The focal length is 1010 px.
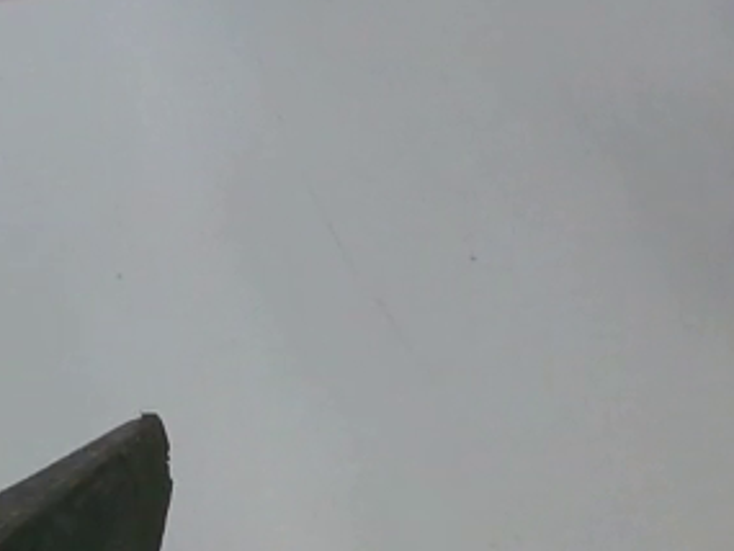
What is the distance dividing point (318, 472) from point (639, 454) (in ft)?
0.466

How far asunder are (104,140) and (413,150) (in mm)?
166

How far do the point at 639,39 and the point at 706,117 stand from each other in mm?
77

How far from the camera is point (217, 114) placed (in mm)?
576

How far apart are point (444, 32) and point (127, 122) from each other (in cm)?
20.0

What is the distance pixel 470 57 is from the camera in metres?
0.615

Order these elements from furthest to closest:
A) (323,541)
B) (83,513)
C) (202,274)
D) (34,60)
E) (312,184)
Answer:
1. (34,60)
2. (312,184)
3. (202,274)
4. (323,541)
5. (83,513)

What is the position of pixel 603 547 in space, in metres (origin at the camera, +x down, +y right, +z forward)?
(0.113, 0.099, 0.407)

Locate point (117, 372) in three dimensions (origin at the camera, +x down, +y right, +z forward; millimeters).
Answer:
(44, -111, 463)

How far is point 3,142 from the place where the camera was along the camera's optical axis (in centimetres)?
55.9

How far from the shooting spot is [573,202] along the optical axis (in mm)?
537

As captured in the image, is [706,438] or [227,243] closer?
[706,438]

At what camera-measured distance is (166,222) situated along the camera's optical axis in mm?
522

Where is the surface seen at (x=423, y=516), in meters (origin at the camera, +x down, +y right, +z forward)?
(0.101, 0.024, 0.416)

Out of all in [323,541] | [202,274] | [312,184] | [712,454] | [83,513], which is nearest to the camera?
[83,513]

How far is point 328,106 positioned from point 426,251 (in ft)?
0.393

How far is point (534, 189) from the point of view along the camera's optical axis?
1.784 feet

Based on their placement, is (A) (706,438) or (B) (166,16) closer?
(A) (706,438)

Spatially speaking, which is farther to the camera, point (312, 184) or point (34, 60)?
point (34, 60)

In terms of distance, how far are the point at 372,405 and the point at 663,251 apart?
0.180m

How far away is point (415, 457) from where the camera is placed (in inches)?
17.12

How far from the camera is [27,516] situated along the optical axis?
107 mm

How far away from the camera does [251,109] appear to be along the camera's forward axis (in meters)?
0.578
